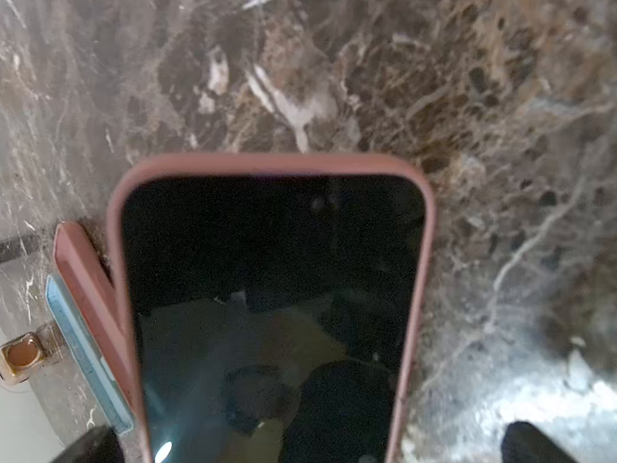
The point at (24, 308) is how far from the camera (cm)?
It's about 53.3 cm away.
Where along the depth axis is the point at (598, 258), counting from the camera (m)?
0.090 m, roughly.
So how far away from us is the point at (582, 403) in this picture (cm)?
About 10.3 cm from the camera.
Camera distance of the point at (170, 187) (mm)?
Approximately 78 mm.
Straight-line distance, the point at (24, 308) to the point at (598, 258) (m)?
Looks like 0.635 m.
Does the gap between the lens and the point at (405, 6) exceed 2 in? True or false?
True.
